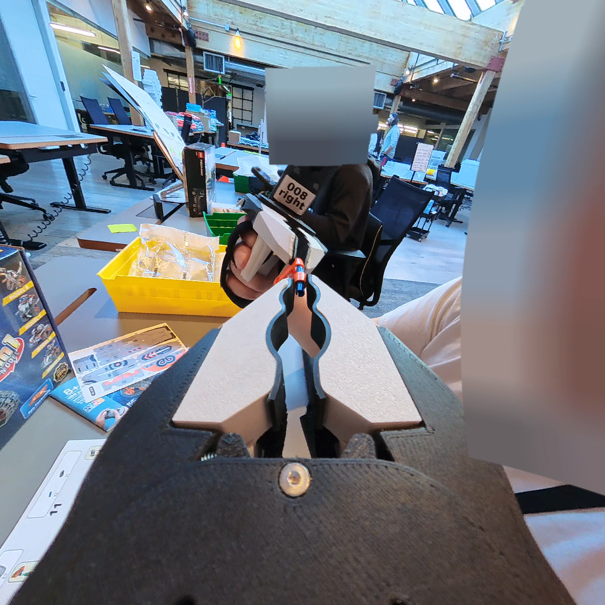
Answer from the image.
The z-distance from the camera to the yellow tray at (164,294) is 56cm.
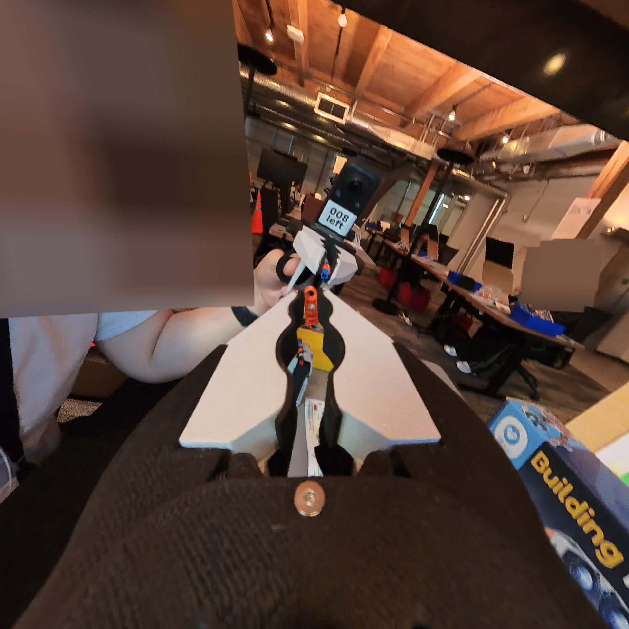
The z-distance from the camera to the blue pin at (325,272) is 19cm.
